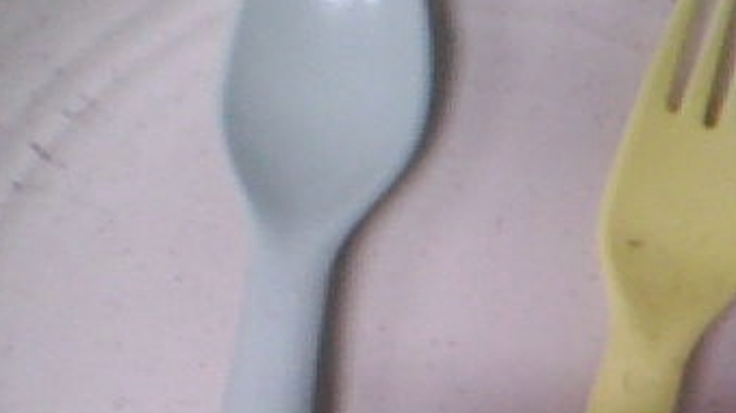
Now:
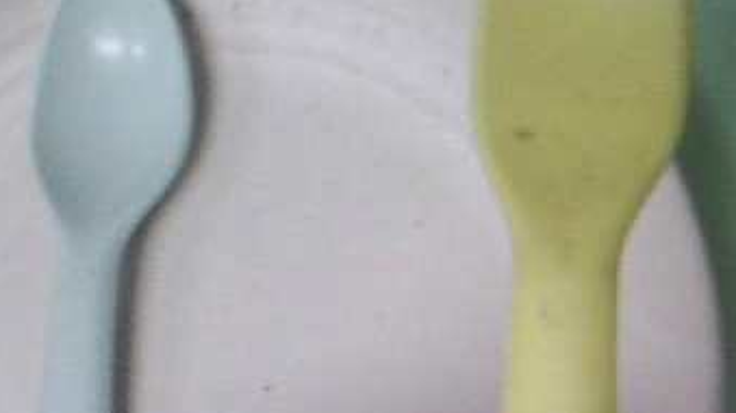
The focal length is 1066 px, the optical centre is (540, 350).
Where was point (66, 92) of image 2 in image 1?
[269, 50]
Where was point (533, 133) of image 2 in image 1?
moved
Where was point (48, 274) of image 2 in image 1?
[225, 280]
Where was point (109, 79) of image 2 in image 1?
[328, 37]
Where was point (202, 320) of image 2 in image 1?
[420, 354]
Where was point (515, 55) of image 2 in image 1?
moved
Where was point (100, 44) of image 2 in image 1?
out of view
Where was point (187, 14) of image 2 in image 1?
out of view
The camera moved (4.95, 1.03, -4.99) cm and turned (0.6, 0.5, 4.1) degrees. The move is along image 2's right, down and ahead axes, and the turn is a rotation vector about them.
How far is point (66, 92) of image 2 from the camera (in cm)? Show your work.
Same point in image 1: (269, 50)
Lens distortion: small
Corrected for the turn = (269, 50) rotated by (-0.6, -0.5, -4.1) degrees = (239, 82)
Disparity in x = 239 - 66 = 173 px
Pixels from centre = 239 - 540 = -301 px
Depth = (focal length * move right - pixels from centre * move ahead) / disparity = (1066 * 4.95 - (-301) * (-4.99)) / 173 = (5276.7 - 1501.99) / 173 = 3774.71 / 173 = 21.8 cm
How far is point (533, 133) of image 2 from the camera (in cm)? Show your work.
Same point in image 1: it moved, so can't triangulate
Estimated depth ≈ 12.1 cm
